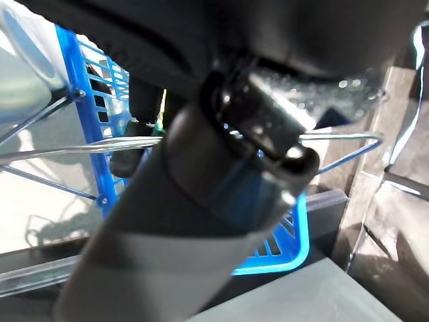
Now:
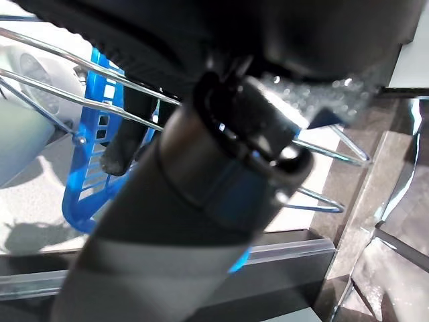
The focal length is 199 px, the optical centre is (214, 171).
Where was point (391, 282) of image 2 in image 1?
[404, 222]
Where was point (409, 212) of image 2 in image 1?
[417, 150]
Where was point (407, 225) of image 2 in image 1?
[416, 163]
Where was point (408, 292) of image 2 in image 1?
[422, 229]
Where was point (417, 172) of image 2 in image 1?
[423, 109]
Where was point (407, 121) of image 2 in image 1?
[410, 53]
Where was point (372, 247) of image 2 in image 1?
[382, 191]
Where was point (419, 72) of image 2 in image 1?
out of view
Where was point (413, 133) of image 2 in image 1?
[417, 67]
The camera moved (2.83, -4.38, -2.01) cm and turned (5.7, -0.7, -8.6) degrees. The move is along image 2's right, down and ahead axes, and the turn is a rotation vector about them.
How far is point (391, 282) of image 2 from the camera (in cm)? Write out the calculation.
Match in image 1: (404, 222)
Lens distortion: small
Without the rotation = (404, 222) rotated by (-5.7, 0.7, 8.6) degrees = (404, 274)
Parallax in x = 404 - 391 = 13 px
Pixels from centre = 404 - 214 = 190 px
Depth = (focal length * move right - pixels from centre * move ahead) / parallax = (199 * 2.83 - 190 * (-2.01)) / 13 = (563.17 - (-381.9)) / 13 = 945.07 / 13 = 72.7 cm
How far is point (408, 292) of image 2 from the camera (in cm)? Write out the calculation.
Match in image 1: (422, 229)
Lens distortion: too large to triangulate
Estimated depth: about 69.3 cm
